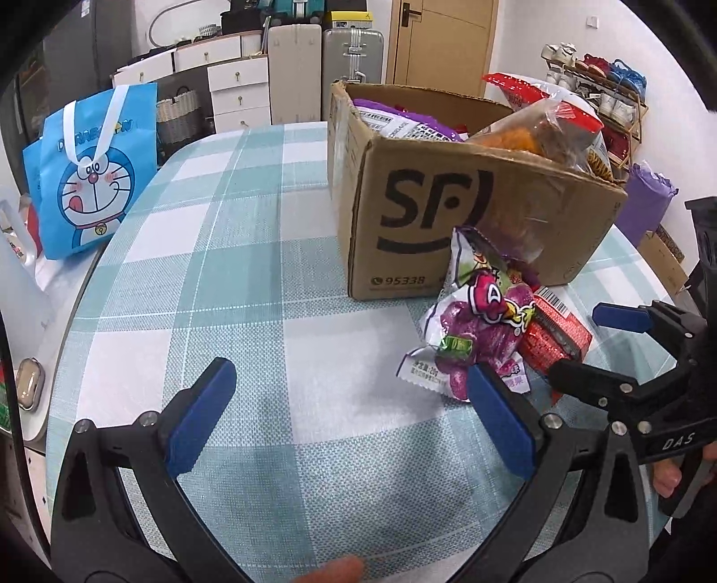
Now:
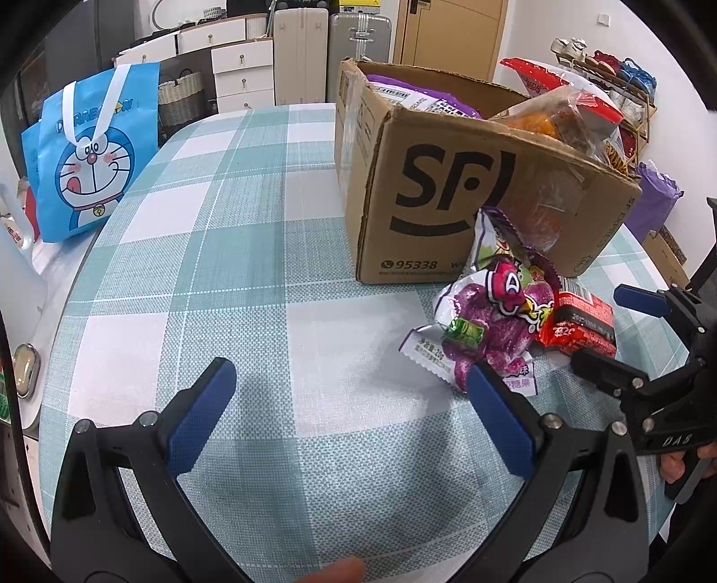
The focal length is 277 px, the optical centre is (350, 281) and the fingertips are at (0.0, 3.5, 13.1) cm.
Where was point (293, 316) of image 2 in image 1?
[289, 331]
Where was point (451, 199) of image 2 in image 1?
[434, 218]
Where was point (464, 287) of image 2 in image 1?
[448, 306]
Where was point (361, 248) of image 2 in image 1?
[351, 267]
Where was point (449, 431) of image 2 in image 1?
[439, 437]
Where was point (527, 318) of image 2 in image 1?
[512, 323]
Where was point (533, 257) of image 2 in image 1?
[510, 262]
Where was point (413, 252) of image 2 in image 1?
[401, 269]
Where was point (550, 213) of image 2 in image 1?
[534, 225]
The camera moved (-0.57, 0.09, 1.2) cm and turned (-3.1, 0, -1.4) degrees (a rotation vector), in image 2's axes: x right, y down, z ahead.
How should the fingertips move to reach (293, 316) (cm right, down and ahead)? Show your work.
In image 1: (289, 331)
Lens distortion: small
Without the rotation = (289, 331) rotated by (3.1, 0, 1.4) degrees = (288, 314)
Disparity in x = 288 - 293 = -5 px, too small to triangulate
Depth by eye ≈ 18.4 cm
Right of the camera = (x - centre x) * depth / focal length = (293 - 350) * 18.4 / 277 = -3.8 cm
Down from the camera = (y - centre y) * depth / focal length = (316 - 281) * 18.4 / 277 = 2.3 cm
From the fingertips = (right, down, depth) - fingertips = (-3.8, 2.3, 18.4) - (0.0, 3.5, 13.1) = (-3.8, -1.2, 5.3) cm
If I closed now, would that point be between the fingertips? no
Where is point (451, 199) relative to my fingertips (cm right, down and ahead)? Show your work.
In image 1: (434, 218)
Lens distortion: too large to triangulate
Depth by eye ≈ 14.1 cm
Right of the camera ≈ 5.6 cm
Down from the camera ≈ -4.5 cm
From the fingertips = (right, down, depth) - fingertips = (5.6, -4.5, 14.1) - (0.0, 3.5, 13.1) = (5.6, -8.0, 1.0) cm
If I closed now, would that point be between the fingertips? no
